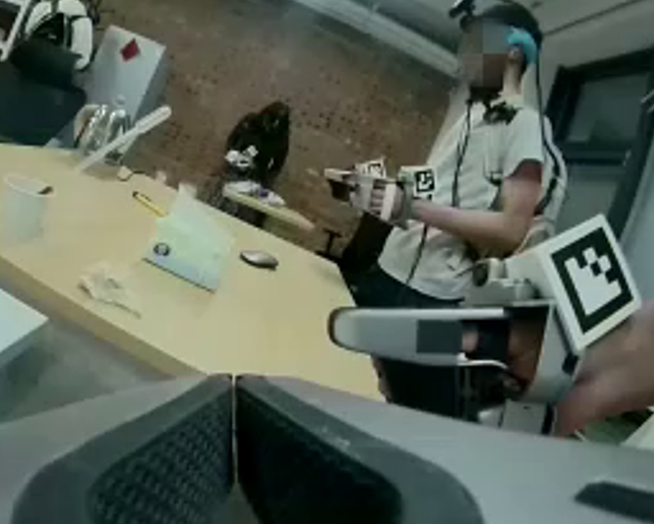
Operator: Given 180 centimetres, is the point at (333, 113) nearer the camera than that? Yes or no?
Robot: no
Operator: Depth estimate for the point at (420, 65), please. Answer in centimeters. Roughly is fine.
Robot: 376
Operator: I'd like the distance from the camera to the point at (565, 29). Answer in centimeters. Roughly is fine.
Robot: 263
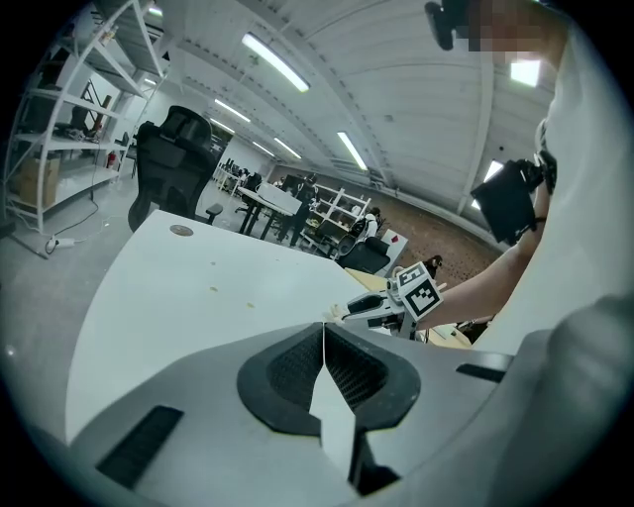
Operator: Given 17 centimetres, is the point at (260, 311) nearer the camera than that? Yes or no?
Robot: no
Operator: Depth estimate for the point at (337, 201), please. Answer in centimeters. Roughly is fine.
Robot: 428
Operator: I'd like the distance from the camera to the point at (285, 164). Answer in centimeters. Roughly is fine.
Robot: 503
